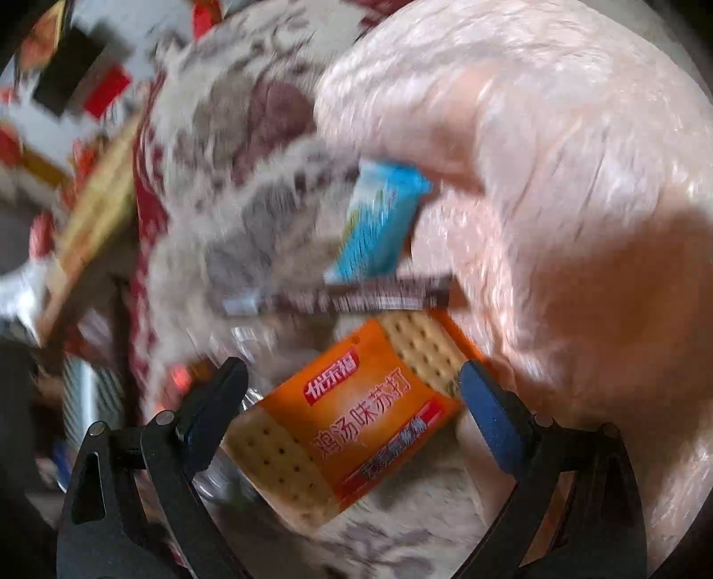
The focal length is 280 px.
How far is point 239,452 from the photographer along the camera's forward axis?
8.7 centimetres

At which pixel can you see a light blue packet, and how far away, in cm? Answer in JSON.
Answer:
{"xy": [379, 223], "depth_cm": 13.9}

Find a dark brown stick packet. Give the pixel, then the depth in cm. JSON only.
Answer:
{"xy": [348, 299], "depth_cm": 13.2}

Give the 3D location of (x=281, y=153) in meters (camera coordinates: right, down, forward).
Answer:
(-0.072, -0.138, 0.246)

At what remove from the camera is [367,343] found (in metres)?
0.117

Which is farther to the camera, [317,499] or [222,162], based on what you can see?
[222,162]

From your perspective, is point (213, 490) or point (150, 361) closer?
point (213, 490)

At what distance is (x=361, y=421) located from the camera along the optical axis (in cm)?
10.1

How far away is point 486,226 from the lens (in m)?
0.120

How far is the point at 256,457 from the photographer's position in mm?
87

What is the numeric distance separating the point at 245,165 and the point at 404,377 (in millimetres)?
262

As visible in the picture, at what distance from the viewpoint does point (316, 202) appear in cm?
20.2

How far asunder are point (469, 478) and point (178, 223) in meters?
0.363

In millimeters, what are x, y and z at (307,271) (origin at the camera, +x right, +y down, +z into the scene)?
(-32, -14, 188)

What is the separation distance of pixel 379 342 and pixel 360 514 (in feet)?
0.336

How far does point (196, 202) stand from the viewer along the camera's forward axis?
269 millimetres

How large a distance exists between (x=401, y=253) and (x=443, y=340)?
5.2 cm

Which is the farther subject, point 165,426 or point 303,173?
point 303,173

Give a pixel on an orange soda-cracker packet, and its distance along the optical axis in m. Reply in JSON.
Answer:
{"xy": [357, 419], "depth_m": 0.101}

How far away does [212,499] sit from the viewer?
137mm
